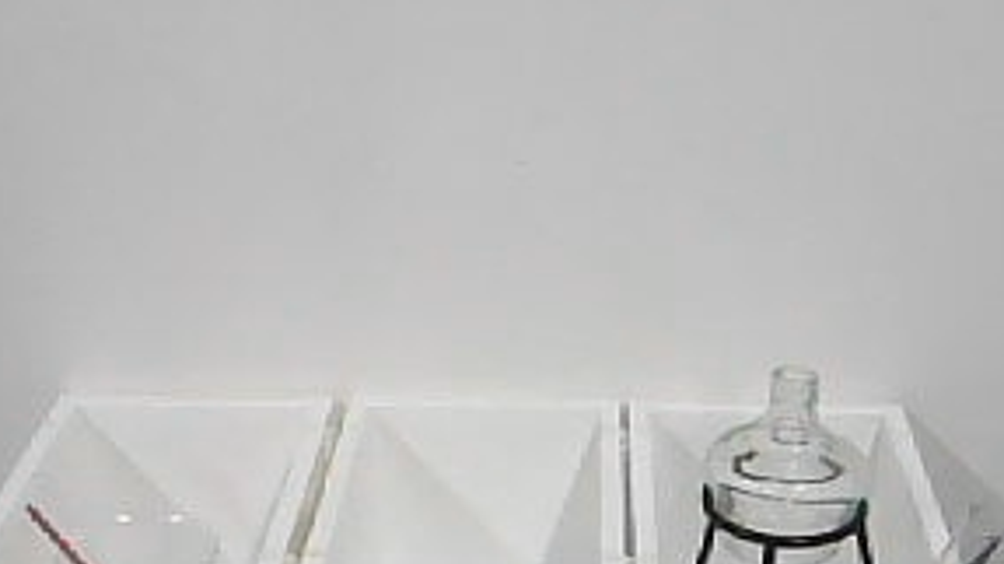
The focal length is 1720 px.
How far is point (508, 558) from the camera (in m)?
0.999
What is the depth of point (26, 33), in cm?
89.2
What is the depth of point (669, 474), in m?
0.970
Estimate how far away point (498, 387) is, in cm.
96.9
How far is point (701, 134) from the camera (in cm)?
90.6
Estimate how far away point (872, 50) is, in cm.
88.5
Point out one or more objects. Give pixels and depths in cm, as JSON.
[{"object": "round glass flask", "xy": [788, 474], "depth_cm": 82.6}, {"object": "black tripod stand", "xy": [771, 541], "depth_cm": 83.2}]
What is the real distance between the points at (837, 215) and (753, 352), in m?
0.090
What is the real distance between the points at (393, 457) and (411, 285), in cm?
10.0
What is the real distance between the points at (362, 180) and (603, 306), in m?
0.148
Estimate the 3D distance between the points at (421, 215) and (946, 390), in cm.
30.6
